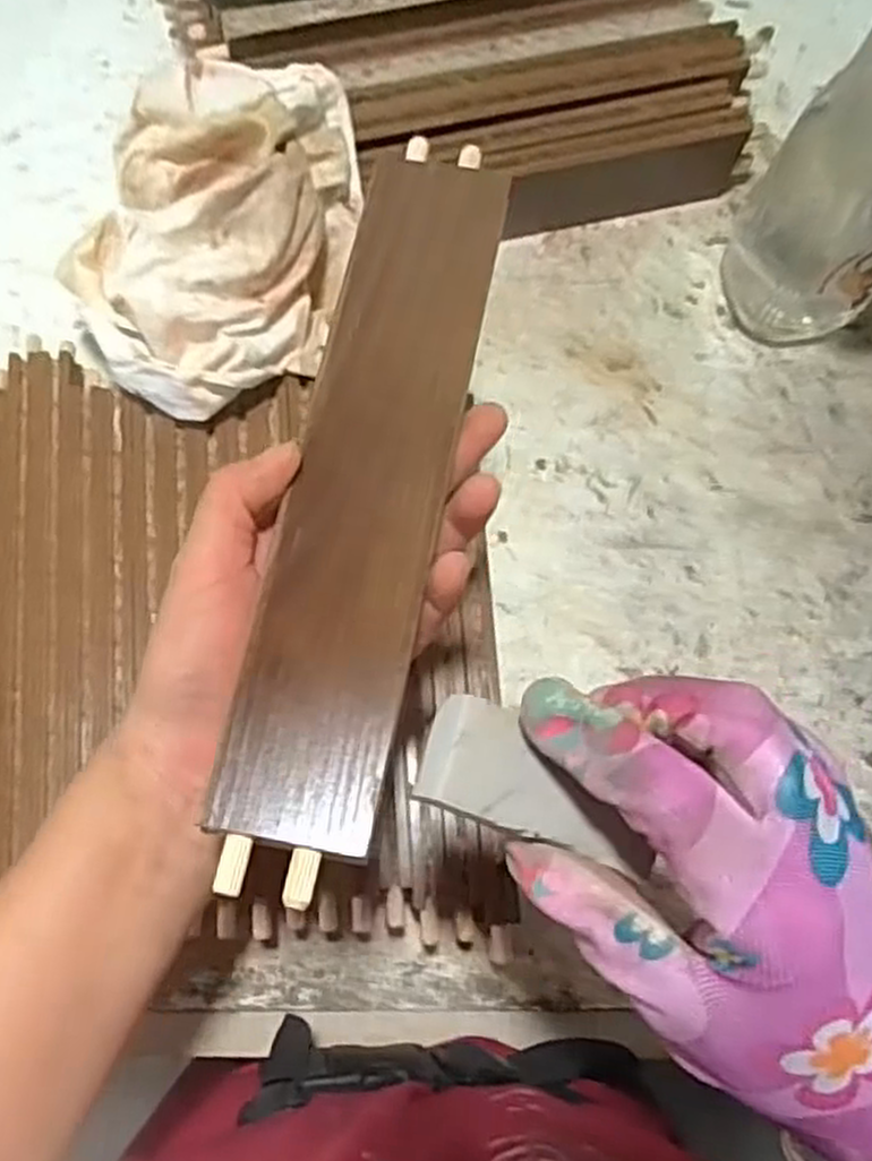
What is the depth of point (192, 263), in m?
0.394
